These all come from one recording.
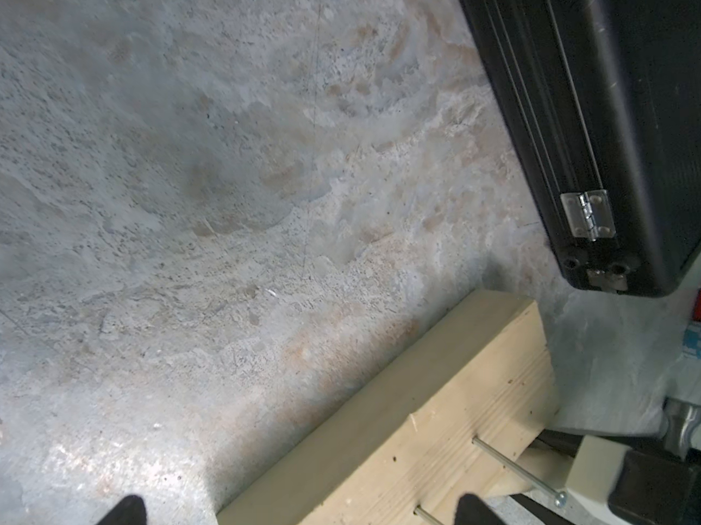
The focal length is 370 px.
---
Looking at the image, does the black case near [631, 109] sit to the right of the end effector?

yes

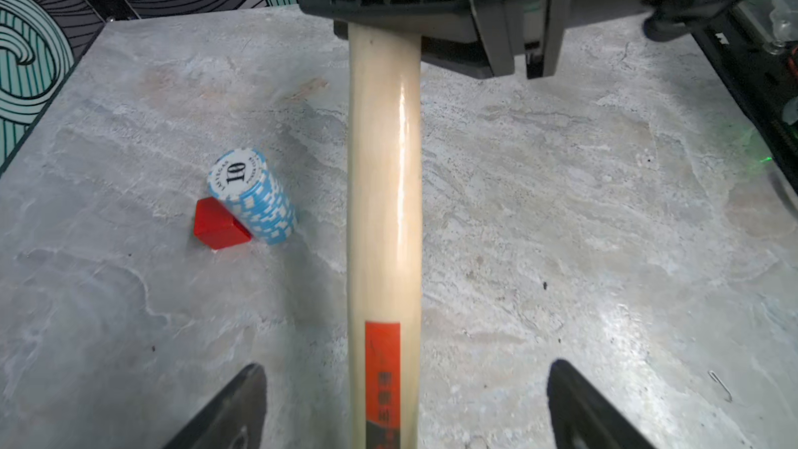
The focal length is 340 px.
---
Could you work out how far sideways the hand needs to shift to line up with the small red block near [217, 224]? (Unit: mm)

left by 147

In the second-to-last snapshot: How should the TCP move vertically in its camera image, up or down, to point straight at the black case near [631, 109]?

up

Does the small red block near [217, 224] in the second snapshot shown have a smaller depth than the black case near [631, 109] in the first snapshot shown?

no

